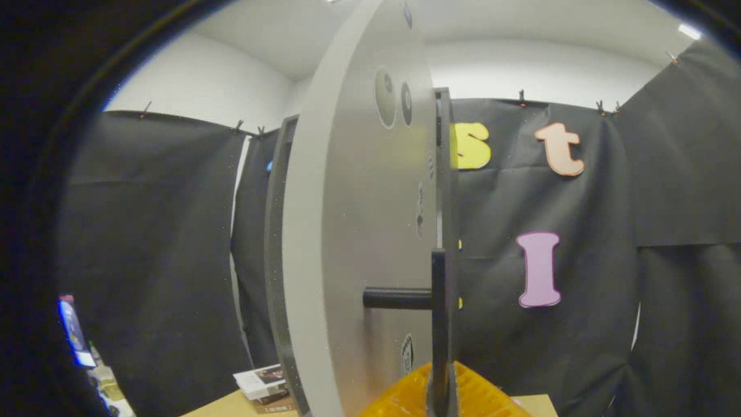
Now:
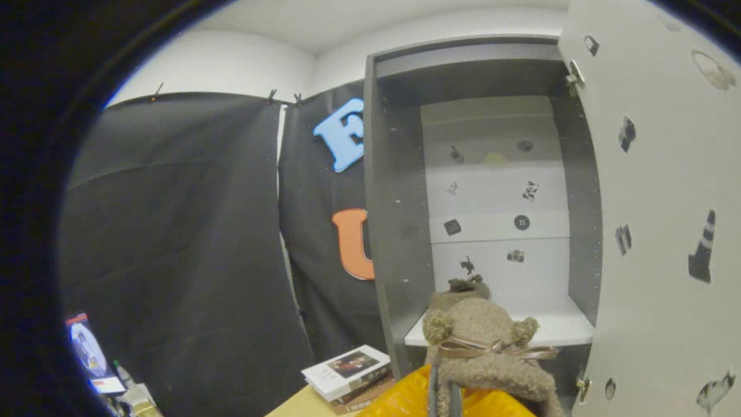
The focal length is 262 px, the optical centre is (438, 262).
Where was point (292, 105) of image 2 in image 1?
[255, 136]
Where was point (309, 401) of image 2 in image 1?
[238, 398]
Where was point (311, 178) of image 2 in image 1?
[259, 210]
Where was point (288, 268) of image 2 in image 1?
[235, 287]
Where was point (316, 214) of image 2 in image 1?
[259, 243]
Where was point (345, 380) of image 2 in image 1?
[265, 385]
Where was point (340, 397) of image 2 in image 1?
[259, 398]
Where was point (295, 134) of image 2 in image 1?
[253, 165]
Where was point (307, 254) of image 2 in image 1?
[250, 277]
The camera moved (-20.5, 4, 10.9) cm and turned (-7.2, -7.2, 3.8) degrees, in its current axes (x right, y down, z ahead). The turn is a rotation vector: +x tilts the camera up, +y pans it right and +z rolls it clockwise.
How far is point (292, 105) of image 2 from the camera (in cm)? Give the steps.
In image 1: (255, 136)
Lens distortion: too large to triangulate
Depth: about 87.5 cm
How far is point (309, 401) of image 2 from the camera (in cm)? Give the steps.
In image 1: (238, 398)
Lens distortion: too large to triangulate
Depth: about 63.1 cm
